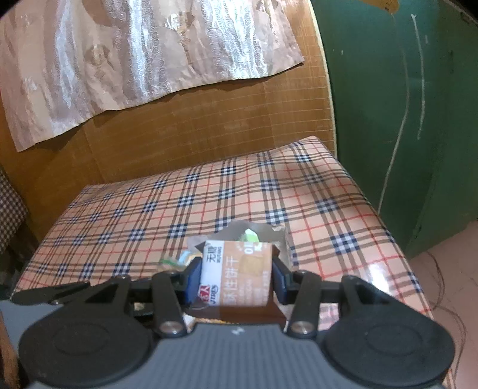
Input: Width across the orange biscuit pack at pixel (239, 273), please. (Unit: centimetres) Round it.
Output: about 4 centimetres
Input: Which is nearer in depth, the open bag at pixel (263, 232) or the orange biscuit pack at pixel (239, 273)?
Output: the orange biscuit pack
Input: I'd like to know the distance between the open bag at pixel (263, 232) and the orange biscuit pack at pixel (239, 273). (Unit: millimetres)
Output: about 228 millimetres
